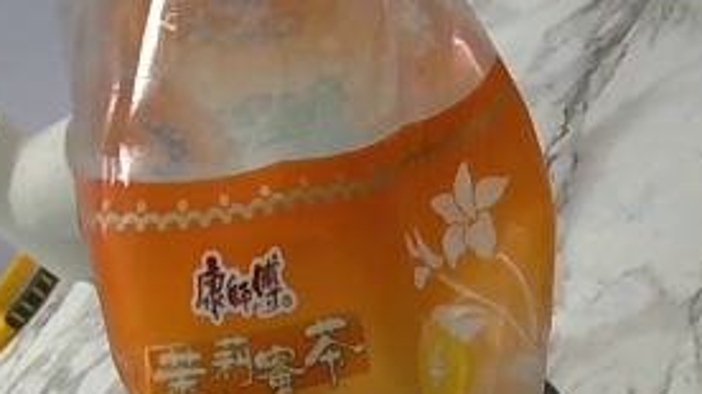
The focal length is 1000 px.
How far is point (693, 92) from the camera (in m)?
0.41
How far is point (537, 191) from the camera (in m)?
0.12
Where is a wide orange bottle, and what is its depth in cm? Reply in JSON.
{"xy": [303, 148], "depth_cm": 10.1}
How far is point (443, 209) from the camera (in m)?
0.11
